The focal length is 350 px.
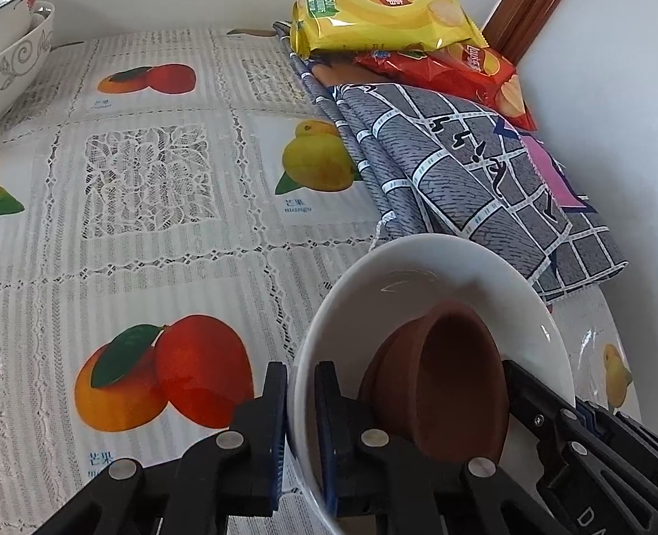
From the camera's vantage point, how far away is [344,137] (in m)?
0.242

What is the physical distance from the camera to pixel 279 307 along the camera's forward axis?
171 millimetres

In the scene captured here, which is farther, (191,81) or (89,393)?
(191,81)

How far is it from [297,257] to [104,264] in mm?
103

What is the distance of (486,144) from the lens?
25.1 cm

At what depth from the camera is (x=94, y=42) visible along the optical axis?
0.796ft

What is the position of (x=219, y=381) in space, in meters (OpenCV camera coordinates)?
(-0.048, 0.050, 0.143)

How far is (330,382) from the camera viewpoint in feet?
0.308

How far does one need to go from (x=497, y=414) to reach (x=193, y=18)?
0.437 m

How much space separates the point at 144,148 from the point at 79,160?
4.5 cm

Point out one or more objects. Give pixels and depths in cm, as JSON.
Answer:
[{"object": "desk", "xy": [170, 242], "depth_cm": 16.8}, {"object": "white bowl", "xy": [440, 280], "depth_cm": 13.7}, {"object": "brown bowl", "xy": [447, 388], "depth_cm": 12.8}, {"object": "folded cloth", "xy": [463, 179], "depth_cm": 18.0}]

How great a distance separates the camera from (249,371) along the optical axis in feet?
0.492

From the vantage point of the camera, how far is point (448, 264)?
5.23 inches

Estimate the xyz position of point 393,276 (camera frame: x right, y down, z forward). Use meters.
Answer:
(0.024, 0.003, 0.125)

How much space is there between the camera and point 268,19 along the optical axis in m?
0.331

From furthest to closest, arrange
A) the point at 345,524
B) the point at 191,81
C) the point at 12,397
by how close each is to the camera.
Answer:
the point at 191,81, the point at 12,397, the point at 345,524

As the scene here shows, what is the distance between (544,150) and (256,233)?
1.016ft

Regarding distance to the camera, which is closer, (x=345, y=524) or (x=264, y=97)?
(x=345, y=524)
